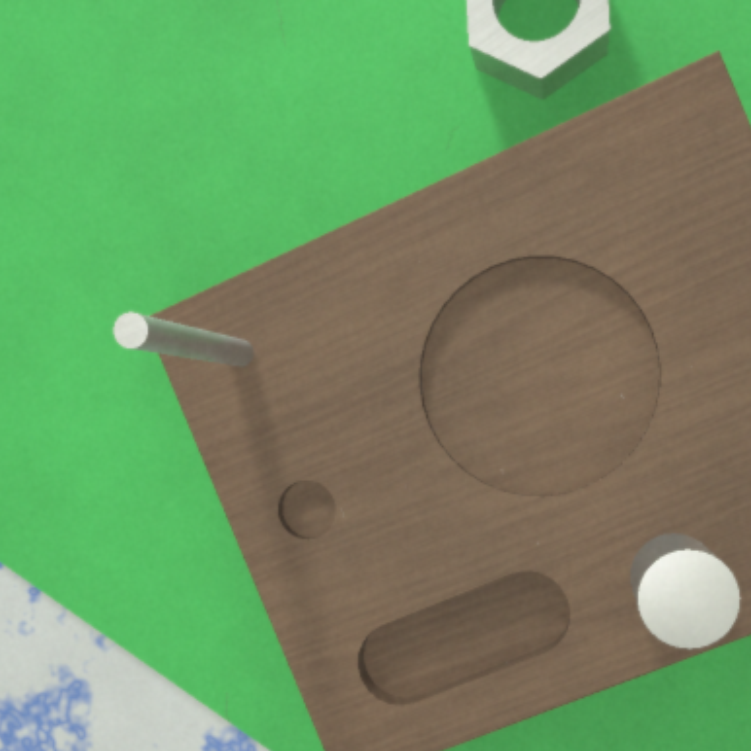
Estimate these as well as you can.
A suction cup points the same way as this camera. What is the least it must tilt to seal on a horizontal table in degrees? about 11°
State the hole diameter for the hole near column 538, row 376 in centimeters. about 5.5 centimeters
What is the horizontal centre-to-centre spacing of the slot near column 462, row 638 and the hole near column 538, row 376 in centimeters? about 6.3 centimeters
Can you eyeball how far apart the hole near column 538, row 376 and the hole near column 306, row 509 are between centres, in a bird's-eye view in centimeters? about 6.3 centimeters
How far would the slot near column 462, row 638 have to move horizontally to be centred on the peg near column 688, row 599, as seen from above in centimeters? about 5.1 centimeters
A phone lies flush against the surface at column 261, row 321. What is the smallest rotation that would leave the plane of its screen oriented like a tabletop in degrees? about 0°
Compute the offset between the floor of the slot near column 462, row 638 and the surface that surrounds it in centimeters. about 0.7 centimeters
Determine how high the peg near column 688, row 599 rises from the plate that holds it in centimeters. about 3.1 centimeters
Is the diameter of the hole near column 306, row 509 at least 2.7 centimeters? no
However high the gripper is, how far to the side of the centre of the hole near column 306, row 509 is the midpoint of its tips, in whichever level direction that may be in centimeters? about 6.1 centimeters
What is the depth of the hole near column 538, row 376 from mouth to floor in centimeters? about 0.4 centimeters
